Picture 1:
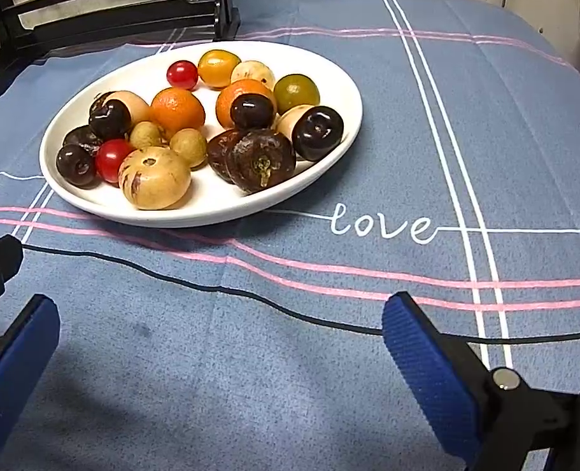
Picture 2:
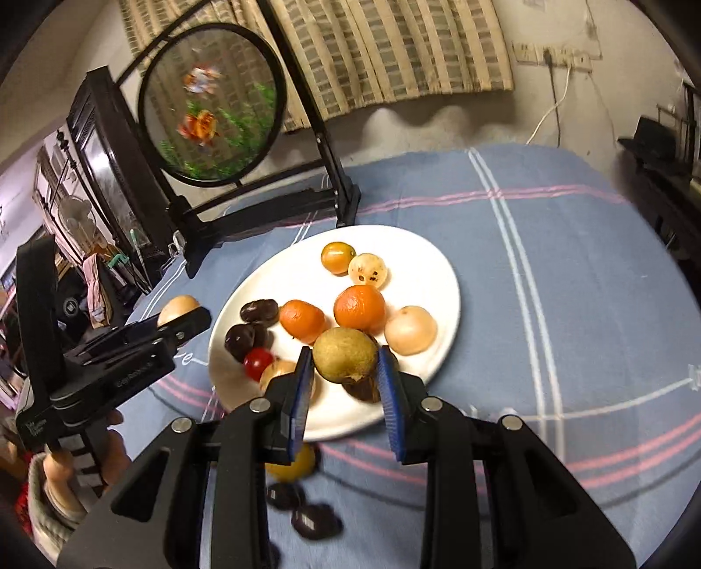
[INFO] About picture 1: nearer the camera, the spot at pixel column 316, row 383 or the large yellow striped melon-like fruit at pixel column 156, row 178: the spot at pixel column 316, row 383
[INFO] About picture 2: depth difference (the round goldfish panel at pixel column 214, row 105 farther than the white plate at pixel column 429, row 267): 6 centimetres
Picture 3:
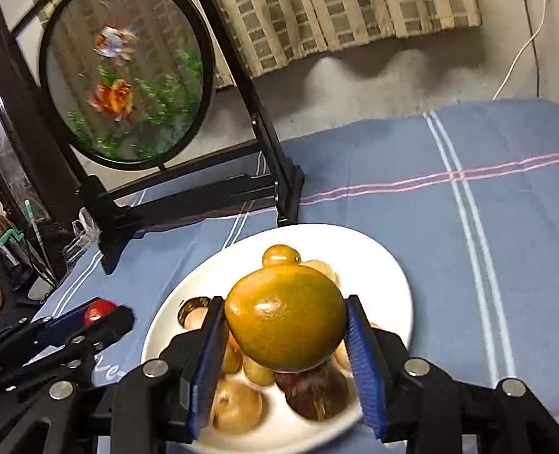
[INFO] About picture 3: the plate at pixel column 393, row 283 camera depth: 27 centimetres
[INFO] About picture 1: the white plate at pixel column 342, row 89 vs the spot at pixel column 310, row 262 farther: the white plate at pixel column 342, row 89
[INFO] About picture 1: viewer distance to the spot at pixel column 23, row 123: 34 centimetres
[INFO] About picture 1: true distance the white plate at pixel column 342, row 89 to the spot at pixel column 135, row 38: 35 centimetres
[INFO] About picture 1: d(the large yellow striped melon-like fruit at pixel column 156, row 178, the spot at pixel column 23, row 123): 25 centimetres
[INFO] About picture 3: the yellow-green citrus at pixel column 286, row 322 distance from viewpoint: 10 centimetres
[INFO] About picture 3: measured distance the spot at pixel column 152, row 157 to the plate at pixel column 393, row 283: 38 centimetres
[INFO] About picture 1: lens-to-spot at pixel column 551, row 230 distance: 21 centimetres
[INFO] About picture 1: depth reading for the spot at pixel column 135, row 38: 47 centimetres
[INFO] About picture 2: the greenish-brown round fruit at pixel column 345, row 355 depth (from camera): 11 centimetres
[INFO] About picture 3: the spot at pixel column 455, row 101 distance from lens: 89 centimetres
